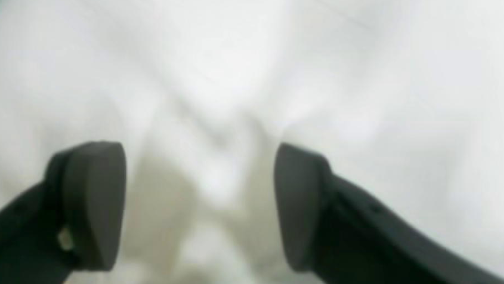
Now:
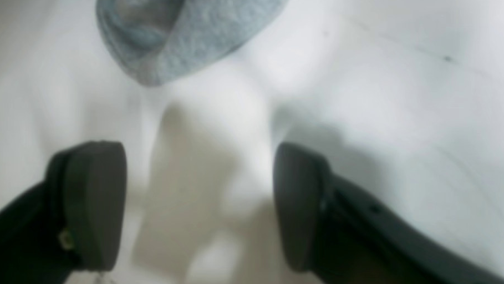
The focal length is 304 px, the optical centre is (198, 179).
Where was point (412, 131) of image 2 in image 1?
[157, 9]
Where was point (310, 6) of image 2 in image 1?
out of view
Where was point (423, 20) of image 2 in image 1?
out of view
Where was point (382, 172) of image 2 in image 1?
[146, 35]
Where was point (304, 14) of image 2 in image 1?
out of view
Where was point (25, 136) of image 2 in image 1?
out of view
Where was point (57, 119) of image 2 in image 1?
out of view
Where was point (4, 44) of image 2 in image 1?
out of view
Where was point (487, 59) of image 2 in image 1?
out of view
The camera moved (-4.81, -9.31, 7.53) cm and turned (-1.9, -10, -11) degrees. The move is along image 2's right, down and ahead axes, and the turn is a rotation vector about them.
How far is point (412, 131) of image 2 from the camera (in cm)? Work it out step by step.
Same point in image 1: (157, 9)
Lens distortion: small
With the camera's turn undone = (157, 9) rotated by (1.9, 10, 11) degrees = (245, -4)
Parallax in x = 245 - 412 = -167 px
Pixels from centre = 245 - 198 = 47 px
Depth = (focal length · move right - pixels from centre · move ahead) / parallax = (304 · (-4.81) - 47 · 7.53) / (-167) = (-1462.24 - 353.91) / (-167) = -1816.15 / (-167) = 10.9 cm
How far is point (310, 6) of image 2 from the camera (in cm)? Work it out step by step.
Same point in image 1: out of view, so can't triangulate
Depth ≈ 13.2 cm
